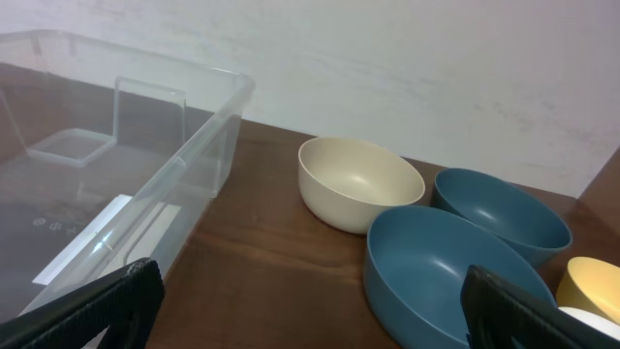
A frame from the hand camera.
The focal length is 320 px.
Distance of the white bowl at pixel (x=358, y=179) from the gripper fingertips?
Options: 402 millimeters | 254 millimeters
402 millimeters
What distance is the container at pixel (x=121, y=114) from the robot's fingertips?
Options: 419 millimeters | 597 millimeters
419 millimeters
What direction, left or right, puts the gripper in line with the small pale bowl at pixel (x=591, y=277)?
Options: right | left
right
How far ahead along the tool axis is the small pale bowl at pixel (x=591, y=277) from the TCP?
Options: 204 millimeters | 136 millimeters
204 millimeters
